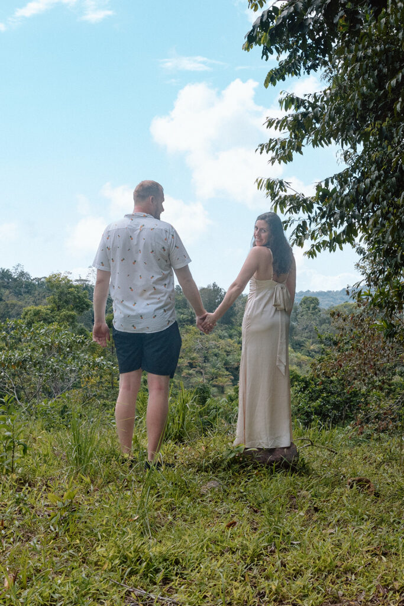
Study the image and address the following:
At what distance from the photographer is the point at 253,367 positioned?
3594 millimetres

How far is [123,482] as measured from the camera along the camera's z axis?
306cm

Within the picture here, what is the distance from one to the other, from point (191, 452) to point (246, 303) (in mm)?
1190

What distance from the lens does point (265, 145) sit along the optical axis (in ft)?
23.1

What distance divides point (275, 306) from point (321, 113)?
3509mm

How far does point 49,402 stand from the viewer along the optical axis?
4.36m

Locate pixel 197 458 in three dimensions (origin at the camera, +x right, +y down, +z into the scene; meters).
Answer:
(-0.03, 1.12, 3.55)

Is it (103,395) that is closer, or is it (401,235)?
(401,235)

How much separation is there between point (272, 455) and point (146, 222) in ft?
6.11

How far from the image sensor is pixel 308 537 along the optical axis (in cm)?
261

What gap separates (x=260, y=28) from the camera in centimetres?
551

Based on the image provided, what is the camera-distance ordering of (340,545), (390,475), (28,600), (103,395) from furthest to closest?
(103,395), (390,475), (340,545), (28,600)

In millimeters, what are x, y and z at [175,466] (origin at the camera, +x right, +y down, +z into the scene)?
(-176, 1106, 3361)

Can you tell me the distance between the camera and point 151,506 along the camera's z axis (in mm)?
2744

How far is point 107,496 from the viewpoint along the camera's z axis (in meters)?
2.86

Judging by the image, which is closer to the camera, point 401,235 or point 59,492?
point 59,492

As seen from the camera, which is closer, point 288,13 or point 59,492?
point 59,492

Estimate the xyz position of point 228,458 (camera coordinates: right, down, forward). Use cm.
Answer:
(18, 107, 342)

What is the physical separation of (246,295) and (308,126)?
3.36m

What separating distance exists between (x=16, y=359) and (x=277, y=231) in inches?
184

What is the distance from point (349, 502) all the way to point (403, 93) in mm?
2736

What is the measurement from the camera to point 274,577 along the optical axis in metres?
2.23

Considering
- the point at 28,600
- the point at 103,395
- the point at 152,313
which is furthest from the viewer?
the point at 103,395
